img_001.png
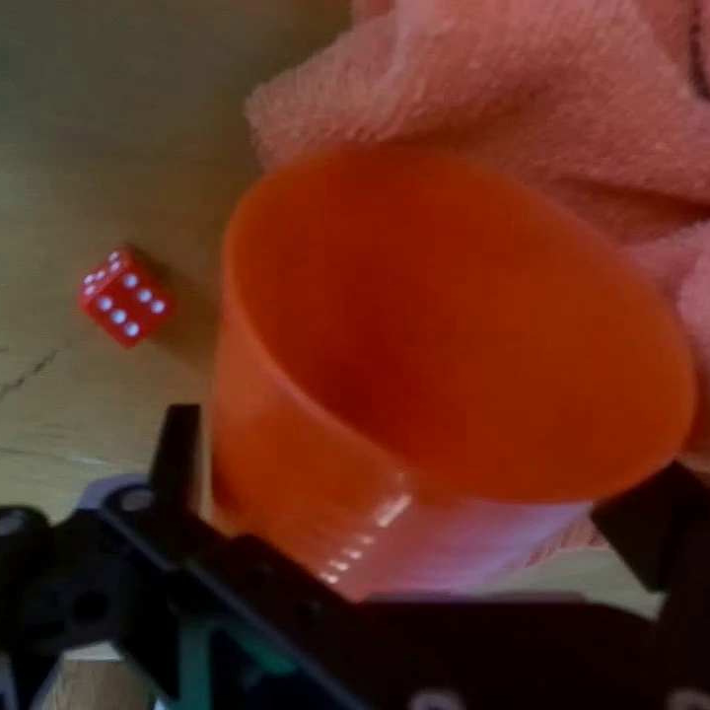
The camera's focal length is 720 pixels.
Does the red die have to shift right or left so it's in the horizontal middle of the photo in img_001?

right

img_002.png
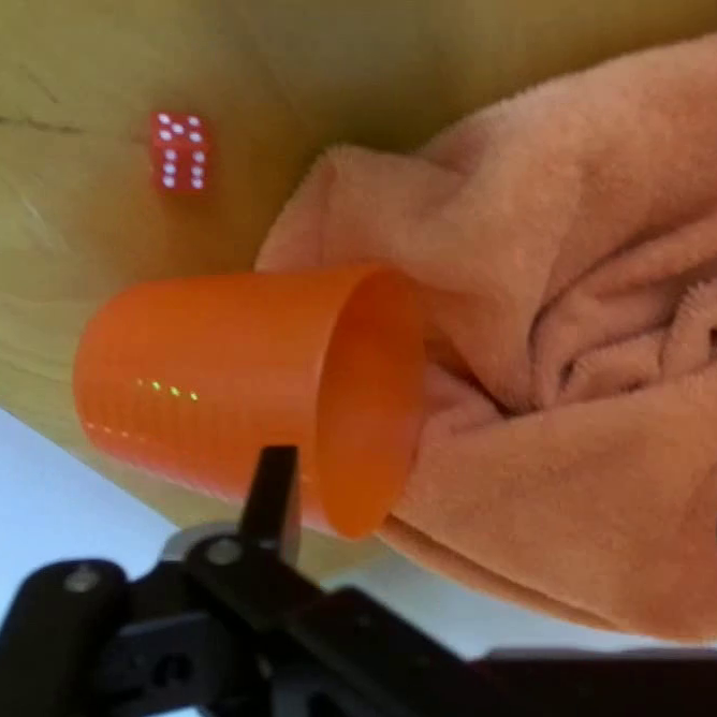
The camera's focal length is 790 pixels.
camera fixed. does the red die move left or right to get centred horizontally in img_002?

right

